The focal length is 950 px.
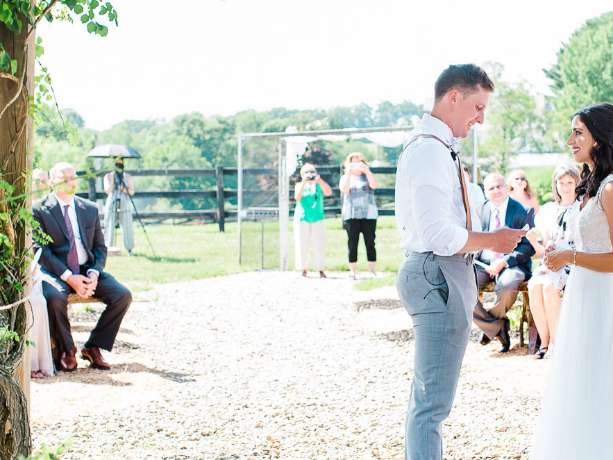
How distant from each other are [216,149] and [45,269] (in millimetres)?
30229

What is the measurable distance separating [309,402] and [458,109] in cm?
349

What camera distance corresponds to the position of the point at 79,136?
4228mm

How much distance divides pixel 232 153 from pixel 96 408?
29.0m

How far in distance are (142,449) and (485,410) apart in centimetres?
225

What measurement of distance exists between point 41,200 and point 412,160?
419 centimetres

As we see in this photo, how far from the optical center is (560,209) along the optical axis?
827 cm

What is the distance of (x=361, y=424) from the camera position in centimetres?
617

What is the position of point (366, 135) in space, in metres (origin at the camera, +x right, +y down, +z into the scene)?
(0.97, -1.51, 15.23)

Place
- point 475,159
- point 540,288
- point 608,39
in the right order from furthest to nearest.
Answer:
point 608,39 > point 475,159 > point 540,288

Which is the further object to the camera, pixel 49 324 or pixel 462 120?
pixel 49 324

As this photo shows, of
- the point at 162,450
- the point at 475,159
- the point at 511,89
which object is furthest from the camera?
the point at 511,89

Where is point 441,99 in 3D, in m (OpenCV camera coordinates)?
(0.57, -0.55, 3.95)

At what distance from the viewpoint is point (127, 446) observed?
5747mm

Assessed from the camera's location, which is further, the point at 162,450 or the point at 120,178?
the point at 120,178

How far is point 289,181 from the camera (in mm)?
16401

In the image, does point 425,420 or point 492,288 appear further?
point 492,288

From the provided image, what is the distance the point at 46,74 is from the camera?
478 centimetres

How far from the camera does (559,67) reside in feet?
232

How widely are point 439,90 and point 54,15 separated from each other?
6.06 ft

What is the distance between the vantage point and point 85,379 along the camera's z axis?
794 cm

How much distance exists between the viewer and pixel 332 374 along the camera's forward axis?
793cm

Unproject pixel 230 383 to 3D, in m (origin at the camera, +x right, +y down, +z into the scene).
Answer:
(-0.60, 1.22, 7.74)
